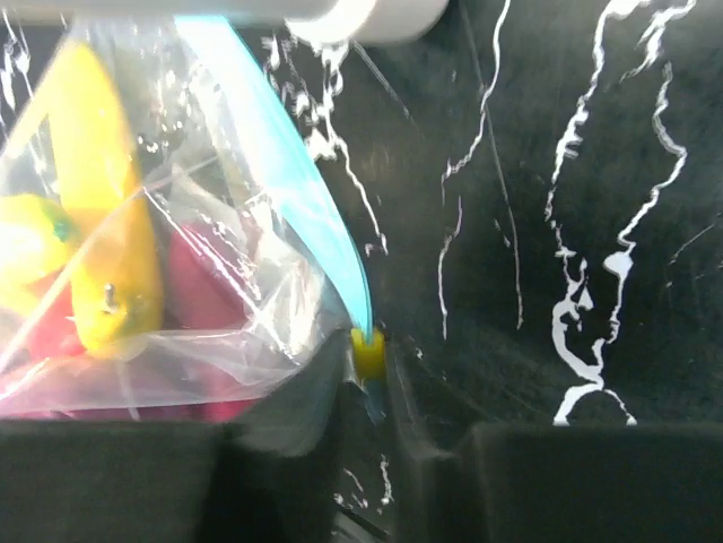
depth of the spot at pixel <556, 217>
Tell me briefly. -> Relative to the camera, the spot at pixel <556, 217> sits at a depth of 14.4 cm.
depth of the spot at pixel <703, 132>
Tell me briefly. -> Relative to the camera, the spot at pixel <703, 132> sits at a depth of 11.7 cm.
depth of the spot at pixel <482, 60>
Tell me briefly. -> Relative to the camera, the spot at pixel <482, 60> sits at a depth of 14.0 cm.
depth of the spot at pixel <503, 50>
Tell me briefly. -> Relative to the camera, the spot at pixel <503, 50> sits at a depth of 13.6 cm.
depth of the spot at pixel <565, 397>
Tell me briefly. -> Relative to the camera, the spot at pixel <565, 397> sits at a depth of 16.4 cm.
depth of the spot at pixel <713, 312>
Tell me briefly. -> Relative to the camera, the spot at pixel <713, 312> sits at a depth of 12.9 cm.
